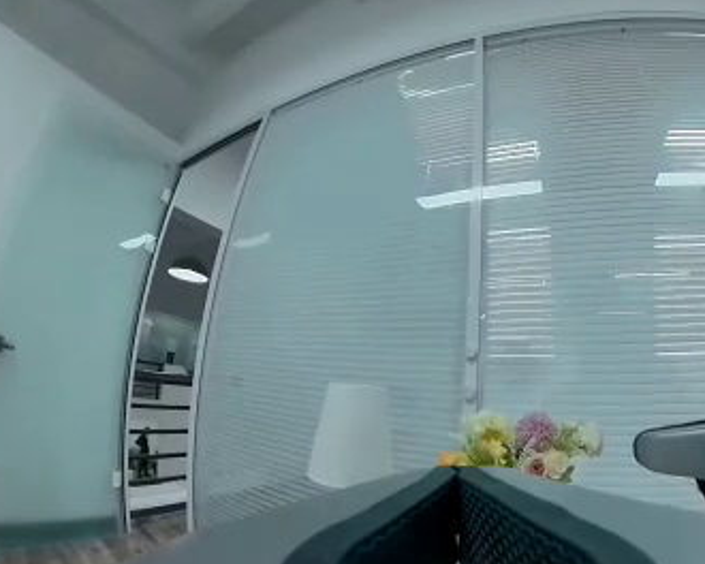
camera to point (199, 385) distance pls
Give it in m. 1.294 m.
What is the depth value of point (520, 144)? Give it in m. 0.825 m.
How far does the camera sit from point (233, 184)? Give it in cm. 186.3 cm.
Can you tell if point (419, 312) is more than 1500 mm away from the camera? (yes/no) No.
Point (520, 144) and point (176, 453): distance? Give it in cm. 260.6 cm.
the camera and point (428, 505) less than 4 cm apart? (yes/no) No.
